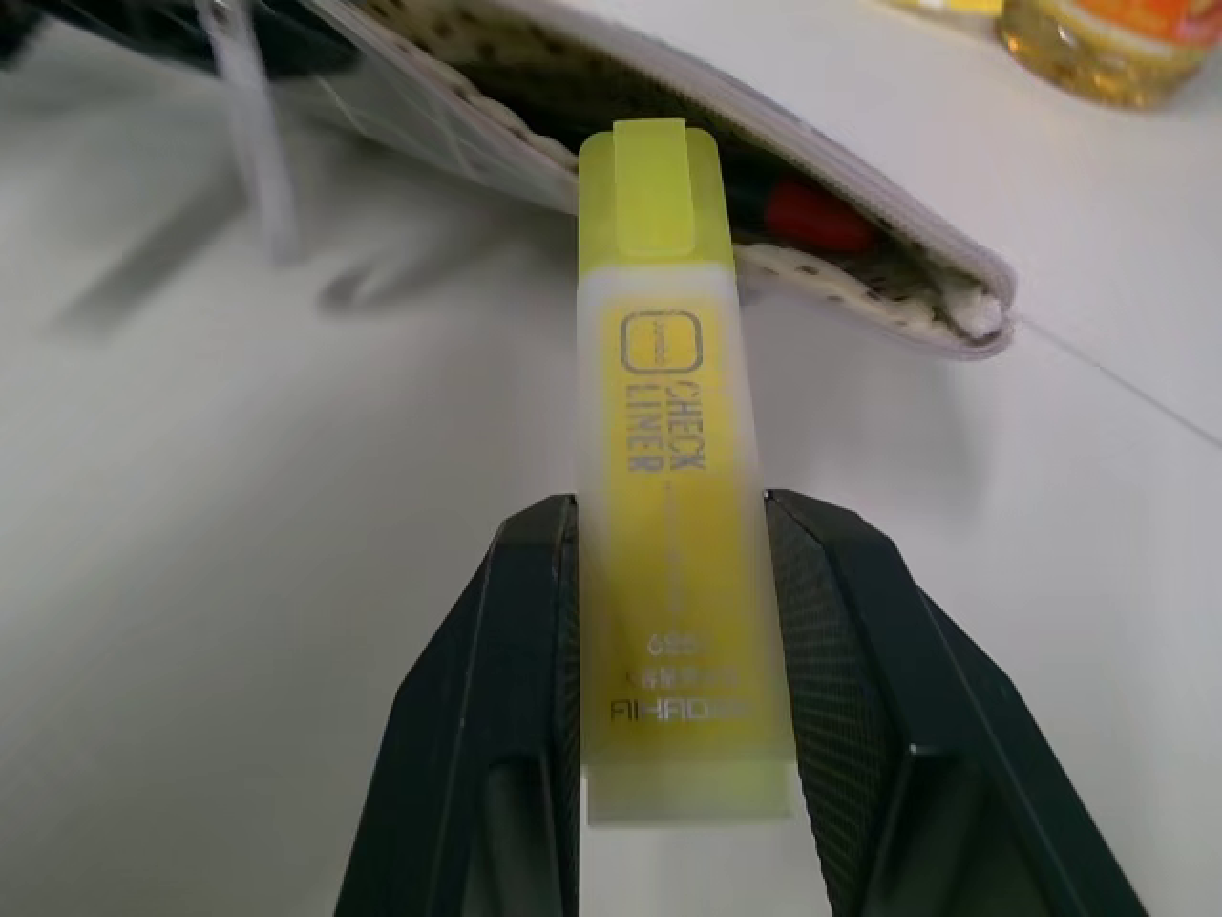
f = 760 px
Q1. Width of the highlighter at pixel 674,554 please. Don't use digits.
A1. Two centimetres

